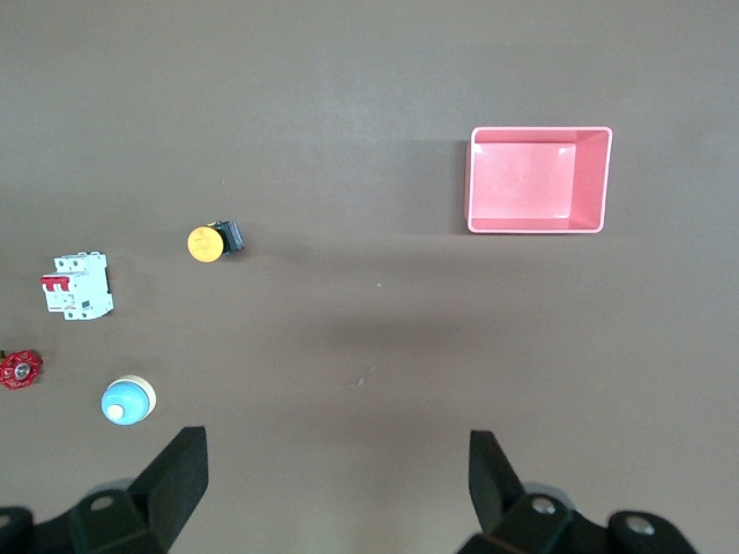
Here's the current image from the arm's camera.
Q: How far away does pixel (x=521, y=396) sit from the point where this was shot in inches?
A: roughly 23.3 in
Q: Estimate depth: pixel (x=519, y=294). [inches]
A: roughly 22.2 in
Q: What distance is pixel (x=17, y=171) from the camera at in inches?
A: roughly 21.7 in
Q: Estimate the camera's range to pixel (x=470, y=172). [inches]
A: roughly 18.8 in
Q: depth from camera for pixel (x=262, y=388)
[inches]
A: roughly 23.7 in
